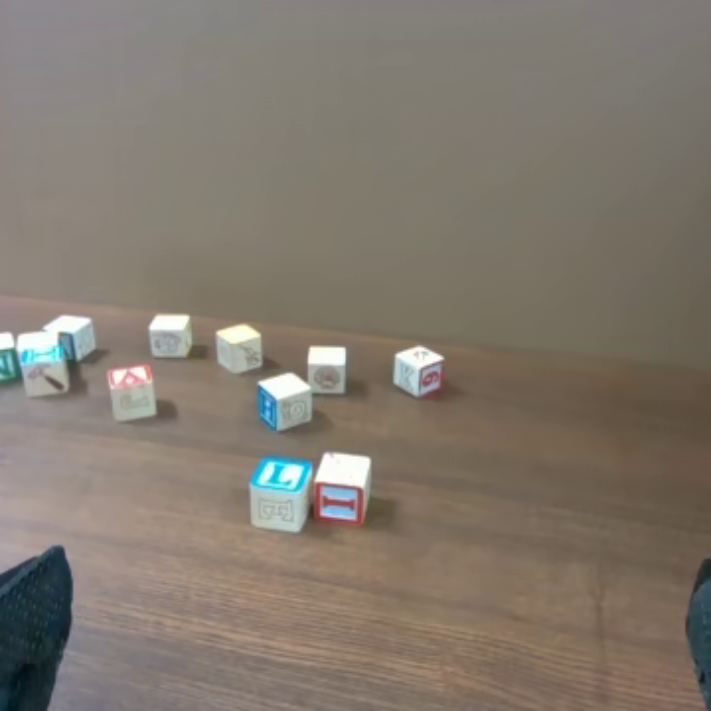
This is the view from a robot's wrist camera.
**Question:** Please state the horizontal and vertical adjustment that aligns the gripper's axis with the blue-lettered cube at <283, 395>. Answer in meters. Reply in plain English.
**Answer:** To line the gripper up with the blue-lettered cube at <283, 395> in its own frame, it should move 0.073m left and 0.150m down.

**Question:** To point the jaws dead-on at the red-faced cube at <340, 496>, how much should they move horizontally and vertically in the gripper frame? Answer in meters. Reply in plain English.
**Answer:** In the tool frame, pointing the fingers straight at the red-faced cube at <340, 496> calls for a shift of 0.025m left and 0.163m down.

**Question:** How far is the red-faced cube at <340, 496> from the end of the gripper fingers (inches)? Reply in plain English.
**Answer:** The distance separating the red-faced cube at <340, 496> from the fingertips is 11.4in.

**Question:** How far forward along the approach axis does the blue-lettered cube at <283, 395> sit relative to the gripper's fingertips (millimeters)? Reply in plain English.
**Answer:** The approach-axis offset between the TCP and the blue-lettered cube at <283, 395> is 339mm.

